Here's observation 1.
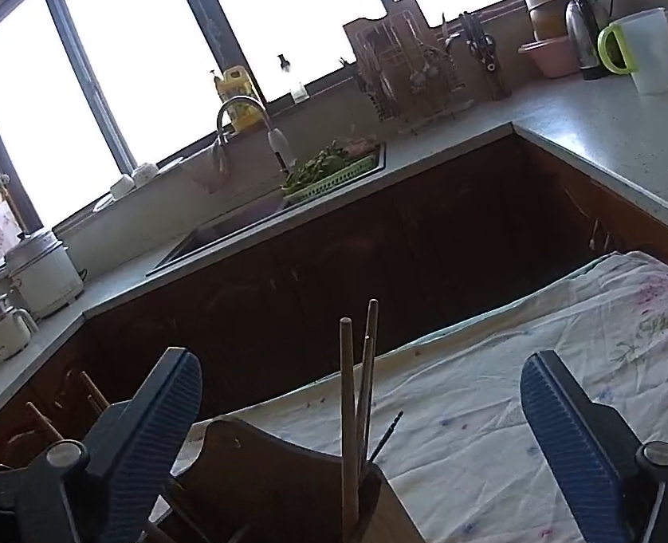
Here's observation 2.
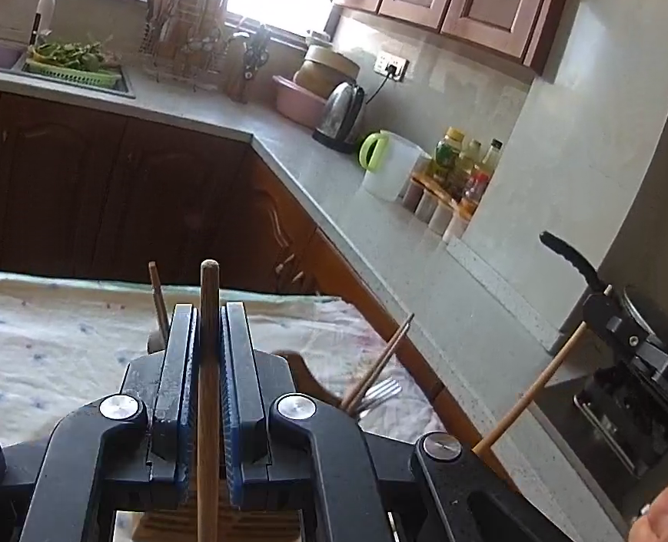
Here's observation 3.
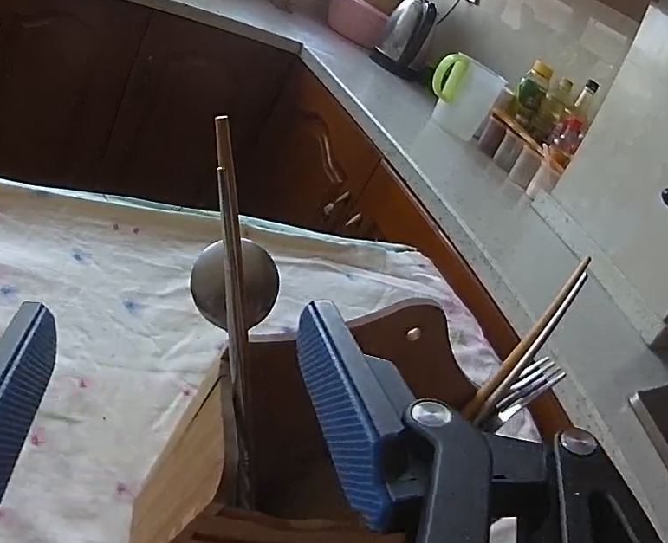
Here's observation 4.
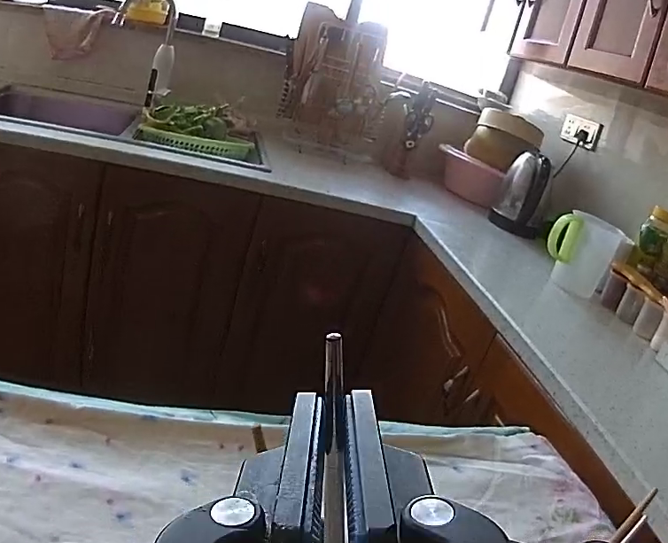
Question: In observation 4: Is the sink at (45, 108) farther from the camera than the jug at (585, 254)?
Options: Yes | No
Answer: Yes

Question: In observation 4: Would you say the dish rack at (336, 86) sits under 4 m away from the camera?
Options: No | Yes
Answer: Yes

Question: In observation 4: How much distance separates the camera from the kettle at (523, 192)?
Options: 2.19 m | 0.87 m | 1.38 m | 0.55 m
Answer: 1.38 m

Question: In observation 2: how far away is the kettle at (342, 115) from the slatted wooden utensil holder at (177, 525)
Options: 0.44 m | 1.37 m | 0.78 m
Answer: 1.37 m

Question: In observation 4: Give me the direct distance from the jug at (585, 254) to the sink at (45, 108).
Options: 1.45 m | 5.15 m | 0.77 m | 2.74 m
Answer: 1.45 m

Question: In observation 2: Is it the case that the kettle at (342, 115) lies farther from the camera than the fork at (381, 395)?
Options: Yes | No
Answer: Yes

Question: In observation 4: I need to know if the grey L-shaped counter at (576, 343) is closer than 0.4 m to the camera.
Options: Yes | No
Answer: No

